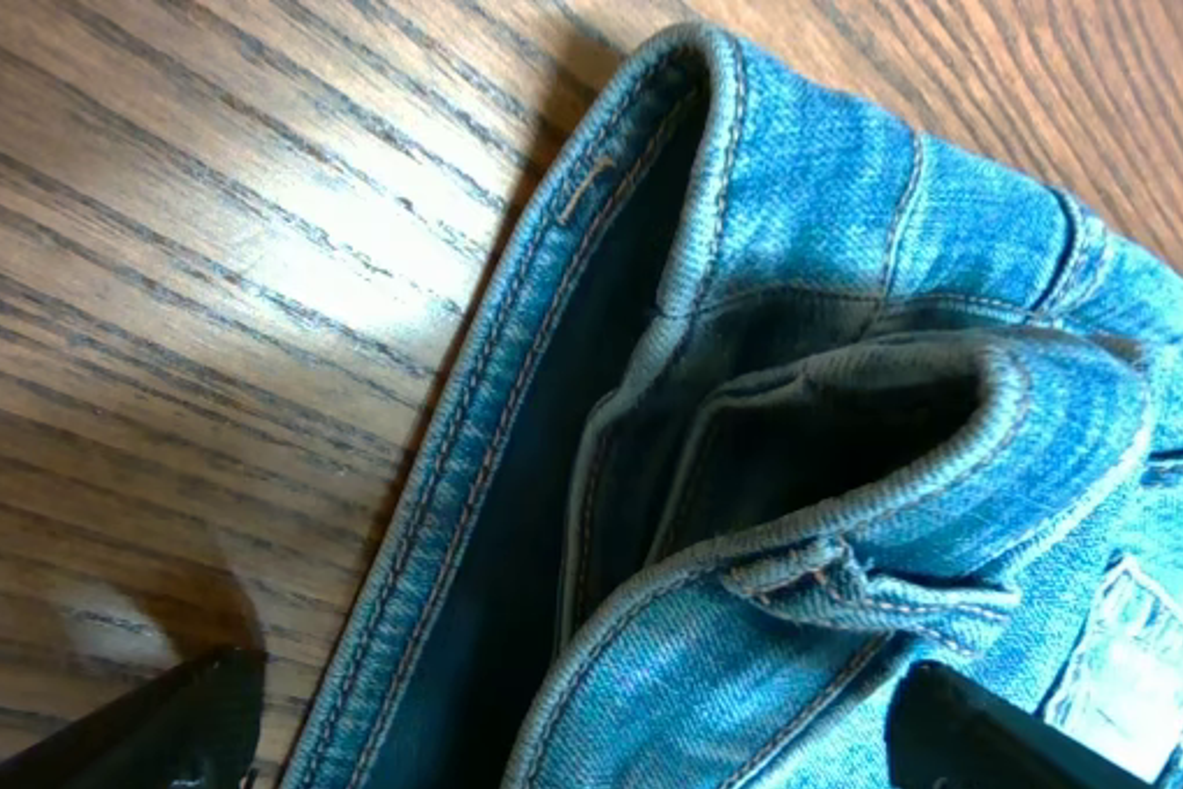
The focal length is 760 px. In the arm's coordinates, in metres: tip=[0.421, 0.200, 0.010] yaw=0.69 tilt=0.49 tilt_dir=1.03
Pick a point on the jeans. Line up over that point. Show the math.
Jeans: pixel (773, 309)
Going straight down, the gripper lands at: (569, 686)
Offset right in the picture: about 0.028 m
Offset up in the picture: about 0.046 m
Picture right, in the arm's axes = (cos(yaw), sin(yaw)) = (cos(0.69), sin(0.69)) = (0.771, 0.637)
Picture up, in the arm's axes = (-sin(yaw), cos(yaw)) = (-0.637, 0.771)
Move = offset right * picture right + offset up * picture up = 0.028 * (0.771, 0.637) + 0.046 * (-0.637, 0.771) = (-0.008, 0.053) m
New position = tip + move = (0.421, 0.200) + (-0.008, 0.053) = (0.413, 0.253) m
Length of the move = sqrt((-0.008)^2 + 0.053^2) = 0.054 m
Lined up before moving (within 0.02 m)? 0.054 >= 0.02, so no
